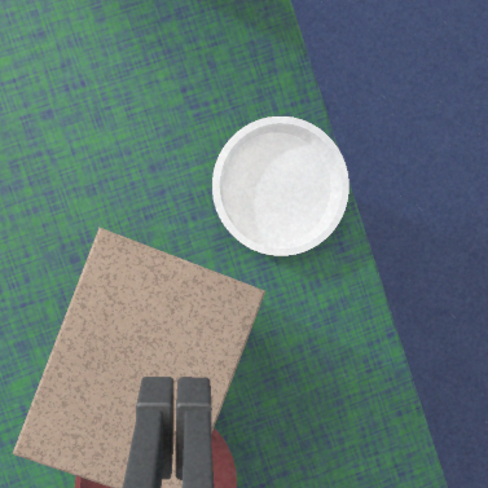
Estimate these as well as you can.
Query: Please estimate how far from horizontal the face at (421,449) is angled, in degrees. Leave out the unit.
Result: 0
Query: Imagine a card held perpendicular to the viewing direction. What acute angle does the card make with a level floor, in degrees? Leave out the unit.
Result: 11
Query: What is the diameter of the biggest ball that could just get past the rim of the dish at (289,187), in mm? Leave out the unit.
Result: 72
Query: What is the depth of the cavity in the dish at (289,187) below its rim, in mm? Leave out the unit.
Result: 11
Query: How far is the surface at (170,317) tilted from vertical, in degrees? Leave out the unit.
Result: 90
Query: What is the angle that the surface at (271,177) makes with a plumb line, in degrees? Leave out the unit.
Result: 90
